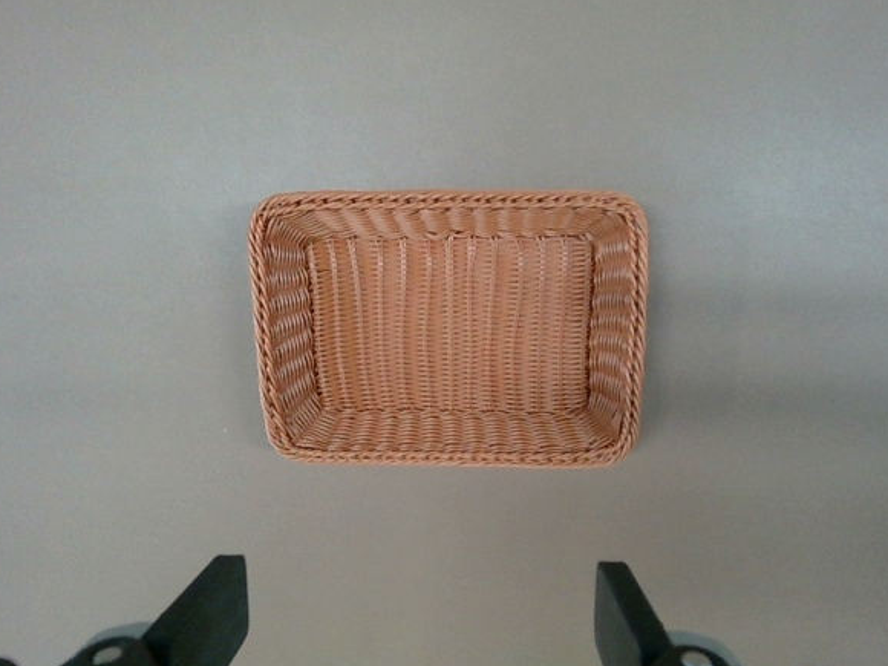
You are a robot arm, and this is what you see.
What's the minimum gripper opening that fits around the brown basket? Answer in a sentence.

That'd be about 9.6 inches.

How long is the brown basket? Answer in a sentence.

It's about 13.5 inches long.

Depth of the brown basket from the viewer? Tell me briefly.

Roughly 23.1 inches.

